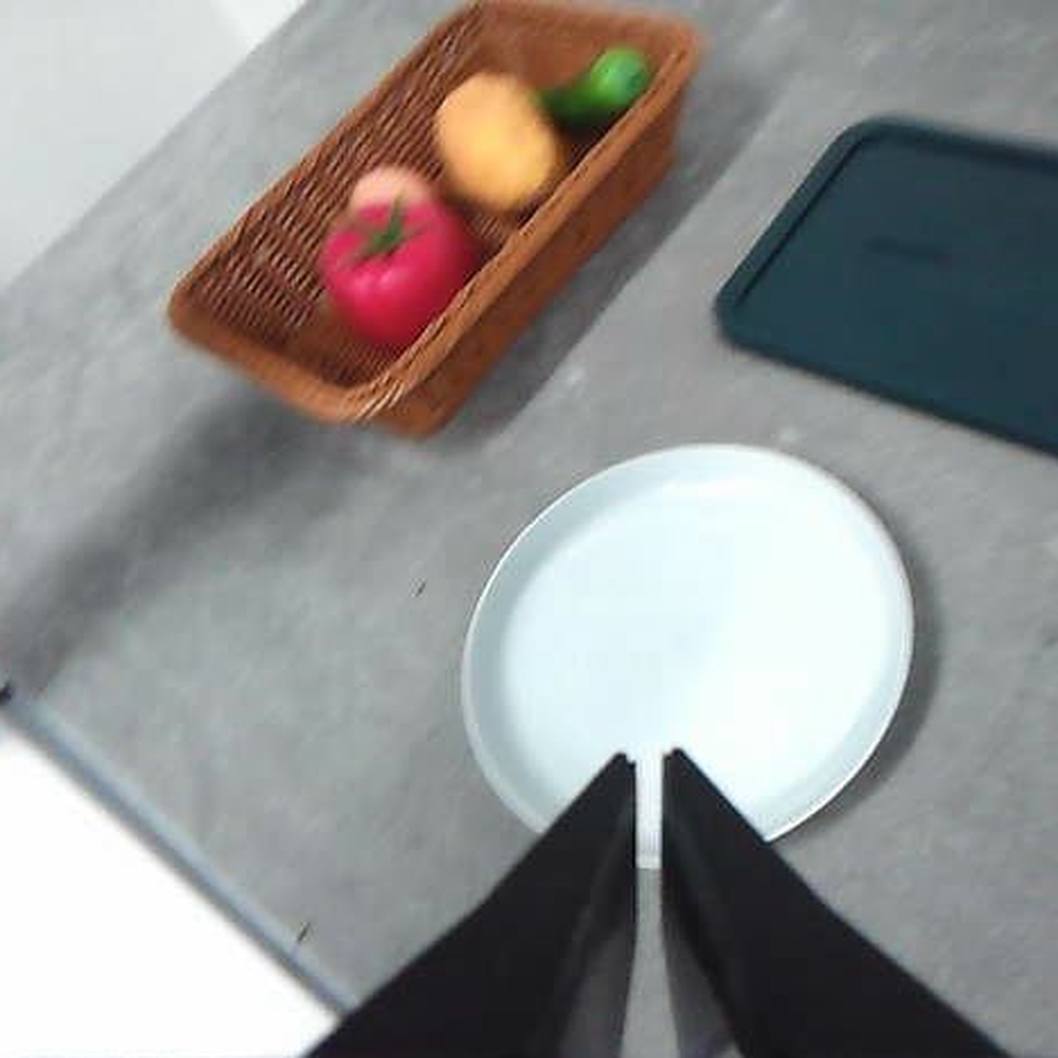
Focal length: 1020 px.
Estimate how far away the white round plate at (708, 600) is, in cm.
41.1
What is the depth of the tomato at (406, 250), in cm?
54.8
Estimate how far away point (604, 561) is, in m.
0.453
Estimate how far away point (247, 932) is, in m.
0.419
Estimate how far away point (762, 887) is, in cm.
8.8
